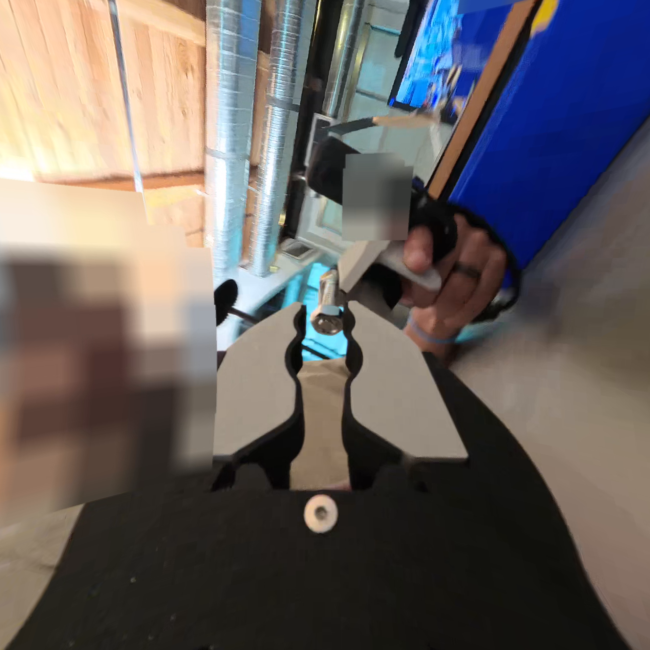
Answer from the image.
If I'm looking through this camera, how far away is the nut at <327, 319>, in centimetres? The camera is 14.0 centimetres from the nut at <327, 319>.
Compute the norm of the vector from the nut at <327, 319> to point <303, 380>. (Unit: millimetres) ~337 millimetres
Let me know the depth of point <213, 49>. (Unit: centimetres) Somewhere near 219.3 centimetres.
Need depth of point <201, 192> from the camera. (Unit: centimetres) Estimated at 291.9 centimetres.
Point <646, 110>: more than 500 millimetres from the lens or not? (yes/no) No
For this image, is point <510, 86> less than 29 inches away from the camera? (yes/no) Yes
